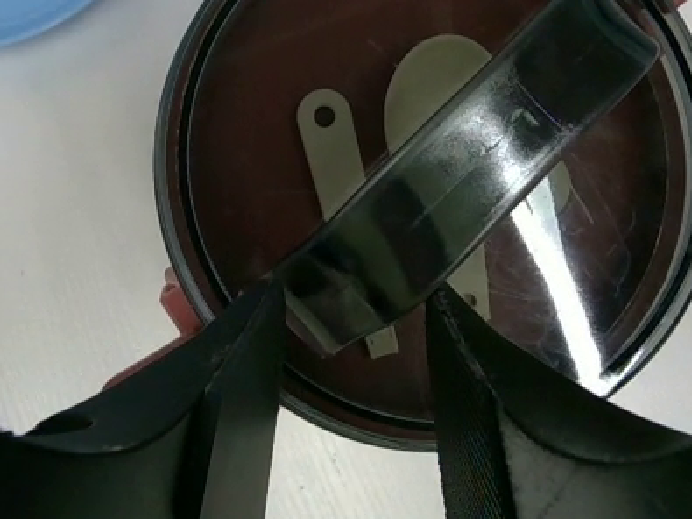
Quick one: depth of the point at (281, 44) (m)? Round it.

Looking through the camera, the point at (281, 44) is about 0.17 metres away.

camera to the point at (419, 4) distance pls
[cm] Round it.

The point at (419, 4) has a depth from the camera of 17 centimetres.

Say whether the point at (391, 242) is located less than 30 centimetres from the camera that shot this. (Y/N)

Y

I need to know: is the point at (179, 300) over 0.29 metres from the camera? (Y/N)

N

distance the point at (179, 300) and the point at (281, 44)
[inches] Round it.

From the point at (179, 300) to the point at (281, 44) it is 3 inches.

